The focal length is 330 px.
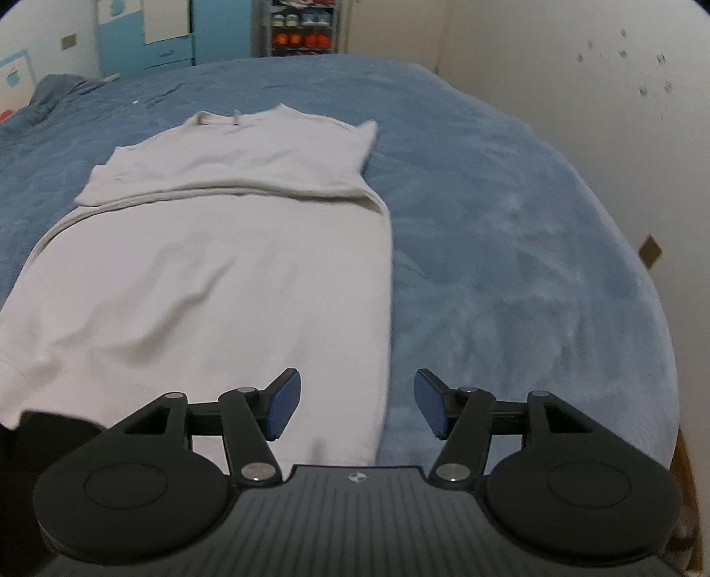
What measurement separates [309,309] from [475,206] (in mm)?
230

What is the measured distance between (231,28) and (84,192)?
6.147 ft

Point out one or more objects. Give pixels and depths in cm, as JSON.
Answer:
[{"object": "bedspread", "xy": [510, 266], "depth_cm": 29.6}, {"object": "white wall", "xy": [598, 111], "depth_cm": 86.4}]

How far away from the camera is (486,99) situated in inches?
65.33

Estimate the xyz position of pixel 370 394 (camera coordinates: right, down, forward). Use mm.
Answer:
(13, 66, 221)

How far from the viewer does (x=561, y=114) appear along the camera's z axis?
109.6 centimetres

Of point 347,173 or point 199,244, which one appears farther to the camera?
point 347,173

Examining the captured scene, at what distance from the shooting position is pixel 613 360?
9.07 inches

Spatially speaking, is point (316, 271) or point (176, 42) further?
point (176, 42)

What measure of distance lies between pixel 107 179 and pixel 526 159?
2.158 feet

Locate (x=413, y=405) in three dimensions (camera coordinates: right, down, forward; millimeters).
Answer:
(43, 75, 219)

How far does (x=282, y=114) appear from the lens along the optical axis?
0.503m

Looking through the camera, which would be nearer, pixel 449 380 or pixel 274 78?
pixel 449 380

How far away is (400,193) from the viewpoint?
361mm

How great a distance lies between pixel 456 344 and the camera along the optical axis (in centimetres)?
24.6

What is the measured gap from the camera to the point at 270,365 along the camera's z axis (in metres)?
0.228

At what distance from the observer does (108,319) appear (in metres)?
0.229

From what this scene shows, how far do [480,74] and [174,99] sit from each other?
1.872 metres
